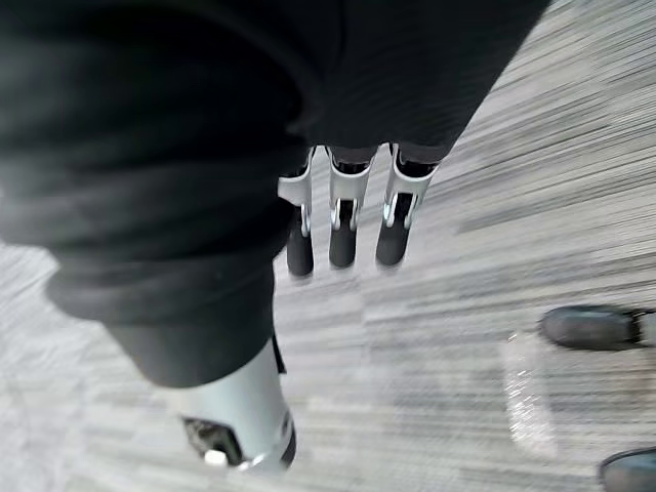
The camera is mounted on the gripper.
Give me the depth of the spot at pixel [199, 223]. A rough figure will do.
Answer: approximately 0.05 meters
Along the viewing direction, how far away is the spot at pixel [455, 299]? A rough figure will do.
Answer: approximately 0.59 meters
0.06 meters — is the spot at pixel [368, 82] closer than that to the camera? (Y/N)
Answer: N
